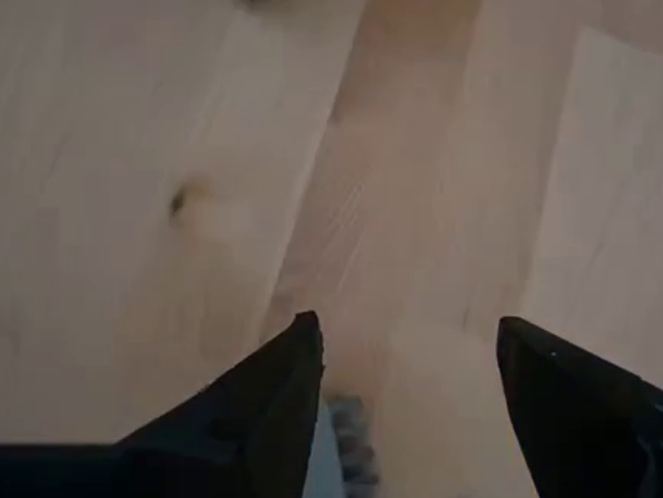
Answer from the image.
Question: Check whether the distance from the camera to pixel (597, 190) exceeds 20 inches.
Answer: nope

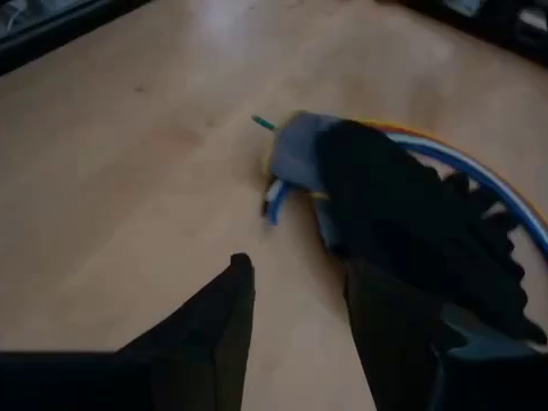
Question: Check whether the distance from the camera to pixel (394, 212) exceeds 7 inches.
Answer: yep

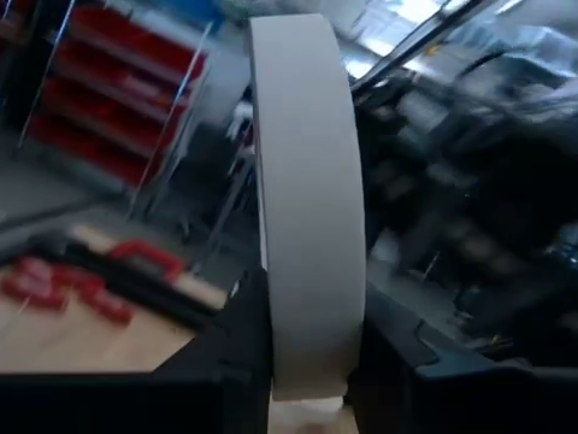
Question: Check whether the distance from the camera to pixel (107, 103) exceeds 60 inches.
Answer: yep

